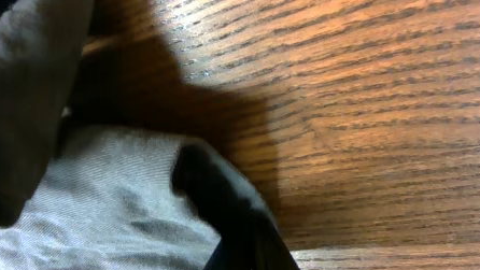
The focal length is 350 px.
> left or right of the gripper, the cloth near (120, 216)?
left
